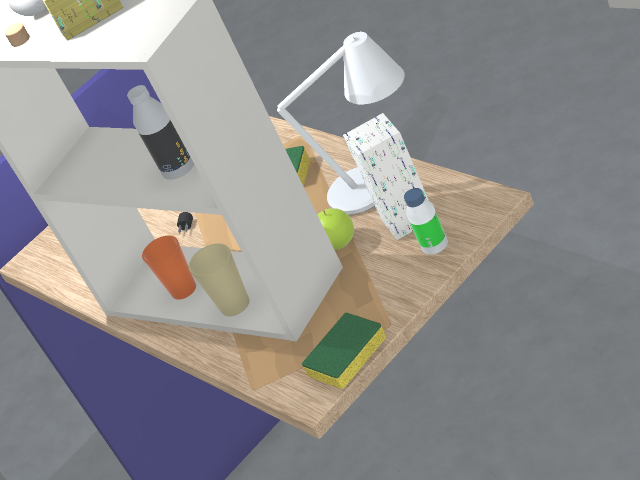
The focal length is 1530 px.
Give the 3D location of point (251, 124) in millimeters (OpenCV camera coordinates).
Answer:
(-100, -169, 2228)

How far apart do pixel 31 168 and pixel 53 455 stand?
4.512ft

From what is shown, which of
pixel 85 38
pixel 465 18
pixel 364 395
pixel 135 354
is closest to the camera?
pixel 85 38

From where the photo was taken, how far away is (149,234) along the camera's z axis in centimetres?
264.5

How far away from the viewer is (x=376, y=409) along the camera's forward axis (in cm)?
333.9

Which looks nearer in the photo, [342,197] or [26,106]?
[26,106]

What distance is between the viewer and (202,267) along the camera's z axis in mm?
2434

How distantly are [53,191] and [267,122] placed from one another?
1.245 feet

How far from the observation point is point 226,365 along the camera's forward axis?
238.2cm

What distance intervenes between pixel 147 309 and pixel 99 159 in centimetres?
27.9

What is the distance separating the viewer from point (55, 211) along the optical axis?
2453 millimetres

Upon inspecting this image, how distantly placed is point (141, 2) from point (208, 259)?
46.5 cm

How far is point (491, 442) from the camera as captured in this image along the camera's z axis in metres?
3.150

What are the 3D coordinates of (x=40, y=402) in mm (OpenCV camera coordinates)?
(-692, 402, 3779)

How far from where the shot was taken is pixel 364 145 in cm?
235.6

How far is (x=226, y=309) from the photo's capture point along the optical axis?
2.433 metres

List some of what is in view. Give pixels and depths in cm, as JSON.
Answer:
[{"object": "cylinder", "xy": [17, 34], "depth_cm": 218.8}]

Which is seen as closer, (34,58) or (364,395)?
(34,58)
